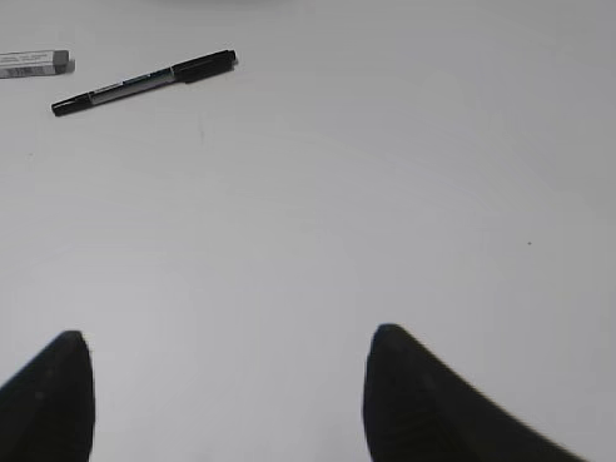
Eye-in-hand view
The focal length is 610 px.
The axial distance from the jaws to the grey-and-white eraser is 37.0 cm.
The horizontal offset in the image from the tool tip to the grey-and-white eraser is 13.3 cm left.
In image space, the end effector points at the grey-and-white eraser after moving up.
